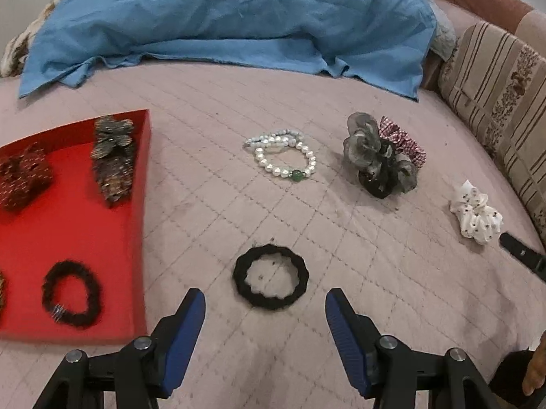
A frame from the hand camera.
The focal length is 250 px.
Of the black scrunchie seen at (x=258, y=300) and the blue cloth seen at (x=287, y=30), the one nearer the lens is the black scrunchie.
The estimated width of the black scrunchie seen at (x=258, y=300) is 2 in.
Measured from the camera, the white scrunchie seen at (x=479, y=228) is 9 in away.
